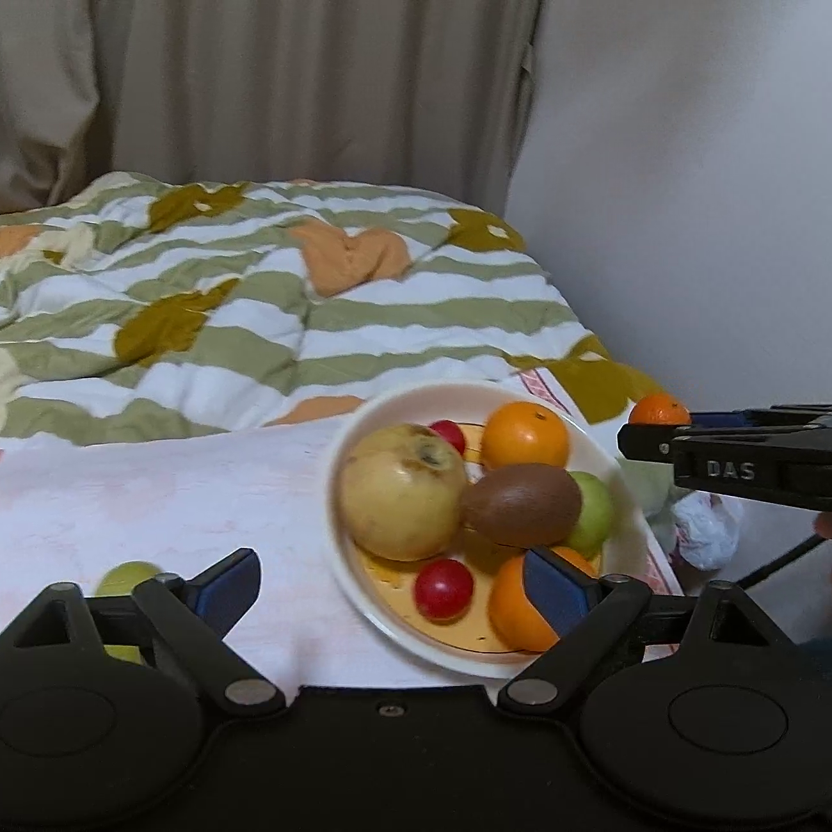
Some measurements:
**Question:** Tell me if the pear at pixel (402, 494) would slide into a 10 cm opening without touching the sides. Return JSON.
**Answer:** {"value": true}

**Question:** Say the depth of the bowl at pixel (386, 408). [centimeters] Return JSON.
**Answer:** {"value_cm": 30.3}

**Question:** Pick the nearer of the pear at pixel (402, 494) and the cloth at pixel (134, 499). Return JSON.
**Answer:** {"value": "pear"}

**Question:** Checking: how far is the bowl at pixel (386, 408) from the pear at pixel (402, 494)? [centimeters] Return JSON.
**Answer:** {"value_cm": 9.0}

